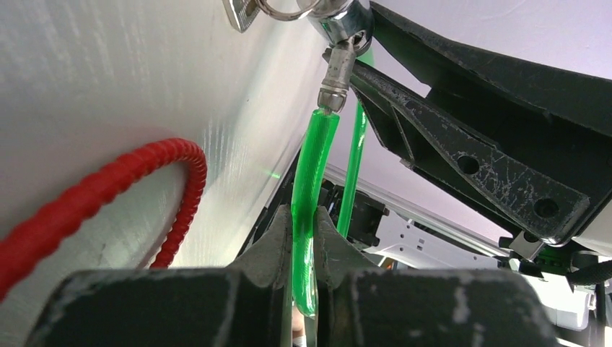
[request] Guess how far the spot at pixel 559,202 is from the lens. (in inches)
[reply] 4.8 inches
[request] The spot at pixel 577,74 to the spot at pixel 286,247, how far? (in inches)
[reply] 5.3 inches
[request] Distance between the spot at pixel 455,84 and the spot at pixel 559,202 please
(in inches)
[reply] 2.6 inches
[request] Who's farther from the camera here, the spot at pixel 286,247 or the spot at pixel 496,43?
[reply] the spot at pixel 496,43
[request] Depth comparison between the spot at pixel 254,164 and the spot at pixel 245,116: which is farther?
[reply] the spot at pixel 254,164
